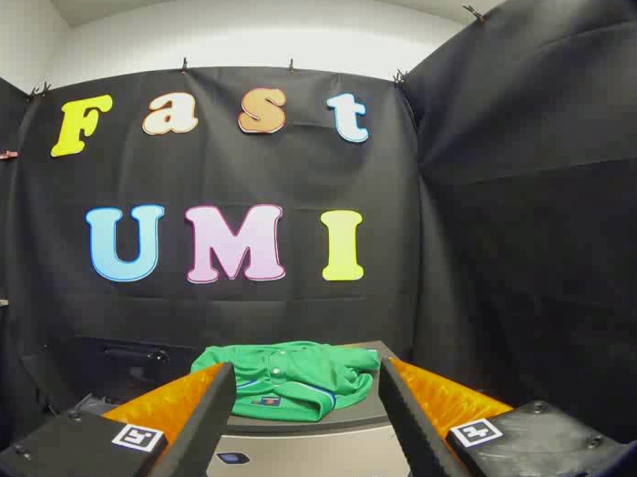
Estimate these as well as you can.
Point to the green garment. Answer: (290, 380)
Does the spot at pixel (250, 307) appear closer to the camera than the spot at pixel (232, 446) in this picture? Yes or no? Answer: no
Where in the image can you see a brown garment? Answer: not in this picture
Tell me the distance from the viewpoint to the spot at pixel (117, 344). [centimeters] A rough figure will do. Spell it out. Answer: fifty-seven centimetres
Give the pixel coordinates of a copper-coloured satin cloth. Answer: not in frame
